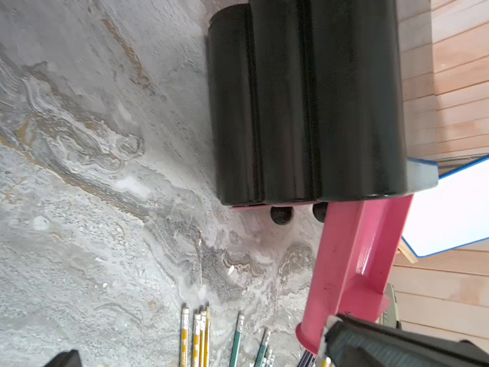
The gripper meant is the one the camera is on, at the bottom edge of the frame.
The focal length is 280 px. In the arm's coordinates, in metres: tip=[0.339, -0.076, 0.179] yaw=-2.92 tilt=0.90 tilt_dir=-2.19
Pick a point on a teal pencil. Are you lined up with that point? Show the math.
Teal pencil: at (240, 317)
Spot straight below the gripper: (65, 286)
Offset right in the image ≈ 0.201 m
Offset up in the image ≈ -0.062 m
Image right, in the arm's axes = (cos(yaw), sin(yaw)) = (cos(-2.92), sin(-2.92)) = (-0.976, -0.220)
Image up, in the arm's axes = (-sin(yaw), cos(yaw)) = (0.220, -0.976)
Move = offset right × image right + offset up × image up = 0.201 × (-0.976, -0.220) + (-0.062) × (0.220, -0.976) = (-0.210, 0.016) m
New position = tip + move = (0.339, -0.076) + (-0.210, 0.016) = (0.129, -0.060) m
Length of the move = √((-0.210)² + 0.016²) = 0.211 m
Lined up (within 0.02 m)? 0.211 ≥ 0.02, so no
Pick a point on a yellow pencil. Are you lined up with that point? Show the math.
Yellow pencil: at (186, 311)
Spot straight below the gripper: (65, 286)
Offset right in the image ≈ 0.114 m
Offset up in the image ≈ -0.038 m
Image right, in the arm's axes = (cos(yaw), sin(yaw)) = (cos(-2.92), sin(-2.92)) = (-0.976, -0.220)
Image up, in the arm's axes = (-sin(yaw), cos(yaw)) = (0.220, -0.976)
Move = offset right × image right + offset up × image up = 0.114 × (-0.976, -0.220) + (-0.038) × (0.220, -0.976) = (-0.120, 0.012) m
New position = tip + move = (0.339, -0.076) + (-0.120, 0.012) = (0.219, -0.064) m
Length of the move = √((-0.120)² + 0.012²) = 0.121 m
Lined up (within 0.02 m)? 0.121 ≥ 0.02, so no
